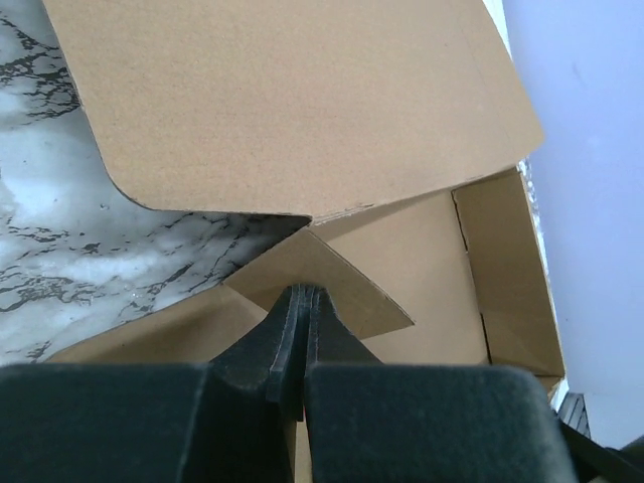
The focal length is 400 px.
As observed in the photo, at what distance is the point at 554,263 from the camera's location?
0.607 m

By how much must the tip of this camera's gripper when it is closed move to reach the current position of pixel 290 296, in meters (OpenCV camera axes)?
(-0.005, -0.002, -0.019)

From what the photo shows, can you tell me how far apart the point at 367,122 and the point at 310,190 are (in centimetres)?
5.7

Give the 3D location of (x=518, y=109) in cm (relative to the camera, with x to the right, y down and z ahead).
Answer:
(16.4, -11.7, 33.2)

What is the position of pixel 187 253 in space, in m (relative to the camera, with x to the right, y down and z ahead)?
(-0.056, 0.003, 0.159)

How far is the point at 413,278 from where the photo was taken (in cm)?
28.8

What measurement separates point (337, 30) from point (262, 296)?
0.128 m

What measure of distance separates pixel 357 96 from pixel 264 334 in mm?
127

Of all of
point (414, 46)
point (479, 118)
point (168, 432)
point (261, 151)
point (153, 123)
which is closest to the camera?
point (168, 432)

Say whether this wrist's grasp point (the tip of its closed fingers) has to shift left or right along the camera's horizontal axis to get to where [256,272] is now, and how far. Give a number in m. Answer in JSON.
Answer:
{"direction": "left", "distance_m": 0.020}

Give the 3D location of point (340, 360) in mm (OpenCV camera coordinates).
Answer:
(3, 23, 80)

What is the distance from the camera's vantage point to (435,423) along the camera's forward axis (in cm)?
3.1

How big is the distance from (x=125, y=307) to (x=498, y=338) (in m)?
0.327

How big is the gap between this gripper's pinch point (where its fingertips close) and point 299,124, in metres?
0.065

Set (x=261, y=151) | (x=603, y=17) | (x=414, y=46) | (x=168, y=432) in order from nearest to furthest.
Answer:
(x=168, y=432)
(x=261, y=151)
(x=414, y=46)
(x=603, y=17)

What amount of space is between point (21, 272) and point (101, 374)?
0.112 meters

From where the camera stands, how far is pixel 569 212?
1.915 ft

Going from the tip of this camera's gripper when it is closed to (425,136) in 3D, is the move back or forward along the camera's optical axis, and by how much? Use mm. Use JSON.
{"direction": "forward", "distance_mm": 62}

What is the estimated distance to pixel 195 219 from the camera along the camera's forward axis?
0.164 metres

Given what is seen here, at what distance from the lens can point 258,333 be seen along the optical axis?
0.317ft

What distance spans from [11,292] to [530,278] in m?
0.345

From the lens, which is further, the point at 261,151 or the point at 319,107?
the point at 319,107

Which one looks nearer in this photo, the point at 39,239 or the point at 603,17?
the point at 39,239

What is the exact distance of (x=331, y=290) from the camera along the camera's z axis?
0.144m

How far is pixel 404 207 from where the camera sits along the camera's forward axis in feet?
0.956

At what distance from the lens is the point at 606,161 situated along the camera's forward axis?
0.547 meters
